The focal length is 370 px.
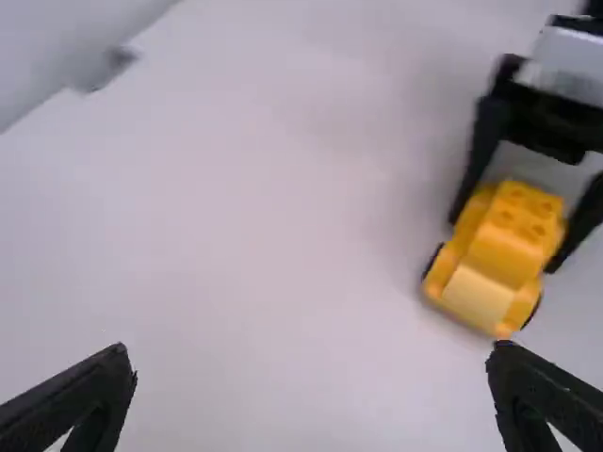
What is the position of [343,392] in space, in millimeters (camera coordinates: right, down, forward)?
(19, 91, 205)

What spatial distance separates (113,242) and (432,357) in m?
0.221

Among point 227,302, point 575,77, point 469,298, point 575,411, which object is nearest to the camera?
point 575,411

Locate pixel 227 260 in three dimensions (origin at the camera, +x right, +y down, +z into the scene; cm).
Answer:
(-5.5, 2.1, 24.6)

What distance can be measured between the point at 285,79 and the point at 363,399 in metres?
0.276

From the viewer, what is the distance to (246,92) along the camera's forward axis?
0.332m

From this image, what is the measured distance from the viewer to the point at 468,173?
0.773ft

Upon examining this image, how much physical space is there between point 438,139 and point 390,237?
4.15 inches

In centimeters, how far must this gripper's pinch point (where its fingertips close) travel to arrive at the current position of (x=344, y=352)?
12.8

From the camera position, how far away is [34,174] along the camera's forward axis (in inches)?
11.15

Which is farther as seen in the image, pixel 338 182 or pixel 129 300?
pixel 338 182

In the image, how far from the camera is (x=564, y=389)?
68mm

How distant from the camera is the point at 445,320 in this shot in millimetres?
226

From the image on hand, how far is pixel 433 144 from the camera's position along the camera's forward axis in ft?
0.984

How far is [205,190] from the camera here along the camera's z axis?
275 millimetres

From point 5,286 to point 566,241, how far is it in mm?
350

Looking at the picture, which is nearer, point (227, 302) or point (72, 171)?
point (227, 302)

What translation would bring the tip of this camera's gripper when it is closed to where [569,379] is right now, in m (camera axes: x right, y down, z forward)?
(0.050, -0.005, -0.024)

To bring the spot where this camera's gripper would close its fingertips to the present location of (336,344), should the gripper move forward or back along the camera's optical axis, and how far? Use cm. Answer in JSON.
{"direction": "forward", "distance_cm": 12.3}

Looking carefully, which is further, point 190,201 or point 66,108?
point 66,108

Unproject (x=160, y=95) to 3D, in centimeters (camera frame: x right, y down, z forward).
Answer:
(-13.5, -12.1, 33.1)

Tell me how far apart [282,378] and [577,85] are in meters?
0.211

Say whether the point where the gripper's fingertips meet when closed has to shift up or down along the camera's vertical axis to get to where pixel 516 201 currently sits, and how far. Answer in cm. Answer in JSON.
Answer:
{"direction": "up", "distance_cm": 5.0}

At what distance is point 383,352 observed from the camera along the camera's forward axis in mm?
216

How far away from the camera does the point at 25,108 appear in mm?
333

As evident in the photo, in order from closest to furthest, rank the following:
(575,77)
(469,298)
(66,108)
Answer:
(575,77), (469,298), (66,108)

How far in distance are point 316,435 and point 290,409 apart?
0.019 meters
